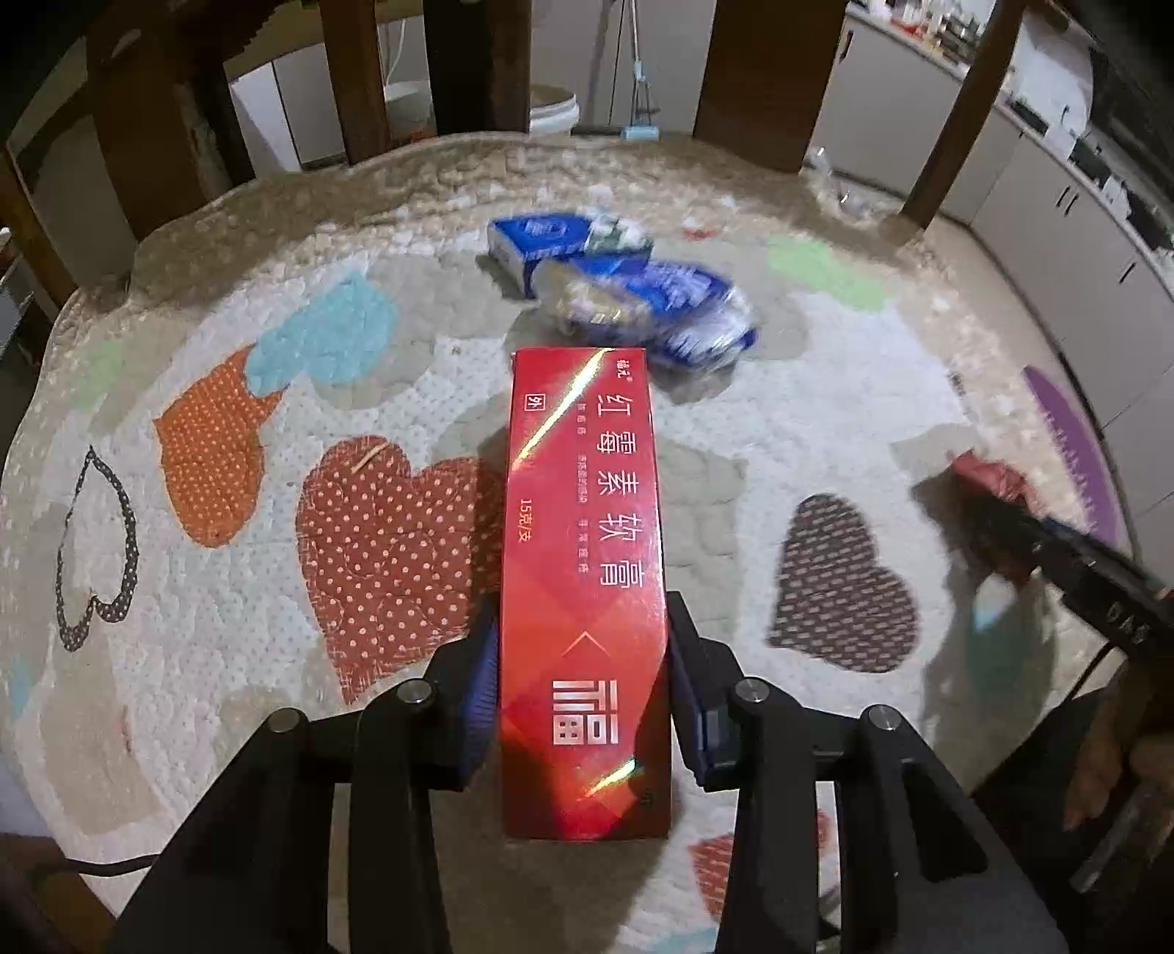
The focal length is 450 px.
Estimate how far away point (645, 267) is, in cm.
17.0
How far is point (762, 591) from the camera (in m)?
0.150
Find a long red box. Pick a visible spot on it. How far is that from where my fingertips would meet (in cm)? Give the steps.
Where the fingertips would meet: pixel (583, 605), depth ≈ 13.1 cm
Long red box: pixel (585, 627), depth ≈ 9.6 cm
Forward = object depth - fingertip depth = 9.6 - 13.1 = -3.5 cm
Right of the fingertips ≈ 0.1 cm
Down from the fingertips ≈ -0.4 cm
Distance = √(forward² + right² + down²) = √((-3.5)² + 0.1² + (-0.4)²) = 3.5 cm
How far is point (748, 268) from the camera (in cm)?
23.6
